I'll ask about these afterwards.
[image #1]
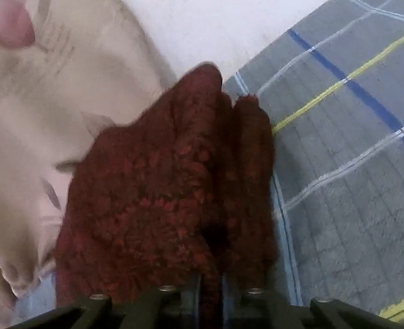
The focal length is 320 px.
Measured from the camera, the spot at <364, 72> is 26.0 cm away.
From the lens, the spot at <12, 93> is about 47.2 cm away.
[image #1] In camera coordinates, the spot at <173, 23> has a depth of 46.2 cm.
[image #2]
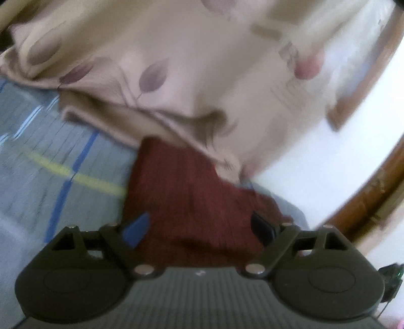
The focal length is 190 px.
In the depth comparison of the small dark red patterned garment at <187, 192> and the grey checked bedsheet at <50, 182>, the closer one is the grey checked bedsheet.
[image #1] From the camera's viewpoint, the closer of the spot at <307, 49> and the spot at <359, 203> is the spot at <359, 203>.
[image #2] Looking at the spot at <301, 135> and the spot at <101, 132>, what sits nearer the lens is the spot at <101, 132>.
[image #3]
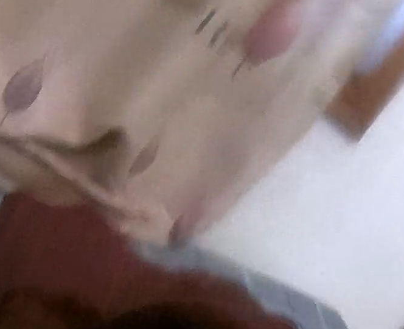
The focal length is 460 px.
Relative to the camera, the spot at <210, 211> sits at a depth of 74.0 cm.
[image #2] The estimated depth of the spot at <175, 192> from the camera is 24.2 cm.
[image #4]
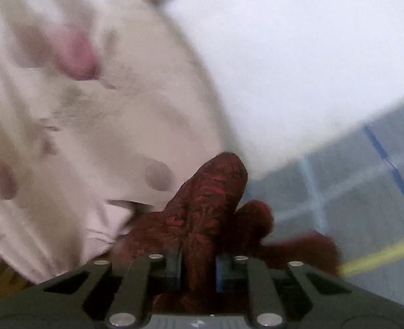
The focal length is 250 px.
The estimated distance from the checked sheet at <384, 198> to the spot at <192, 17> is 33.1 cm.
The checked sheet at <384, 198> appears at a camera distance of 20.5 cm.
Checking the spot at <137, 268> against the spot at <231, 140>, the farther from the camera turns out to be the spot at <231, 140>.
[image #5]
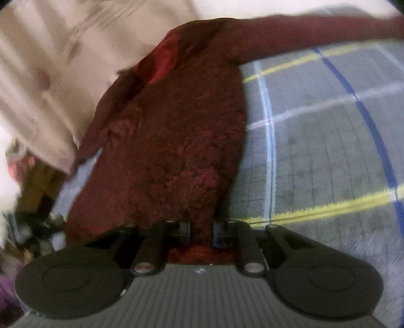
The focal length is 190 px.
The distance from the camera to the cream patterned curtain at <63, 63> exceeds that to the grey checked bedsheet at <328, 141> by 33.5 cm.
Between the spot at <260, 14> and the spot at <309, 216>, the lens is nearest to the spot at <309, 216>.
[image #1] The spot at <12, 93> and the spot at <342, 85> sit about 50.4 cm from each other.
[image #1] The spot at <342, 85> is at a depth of 27.2 cm.
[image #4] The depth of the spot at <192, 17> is 31.5 cm.
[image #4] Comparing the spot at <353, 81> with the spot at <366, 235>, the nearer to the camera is the spot at <366, 235>.
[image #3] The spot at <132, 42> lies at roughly 61.8 cm from the camera.
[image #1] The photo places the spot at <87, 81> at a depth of 51.8 cm.
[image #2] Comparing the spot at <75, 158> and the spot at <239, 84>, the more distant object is the spot at <239, 84>.
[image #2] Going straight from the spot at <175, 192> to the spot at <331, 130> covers 54.7 cm.
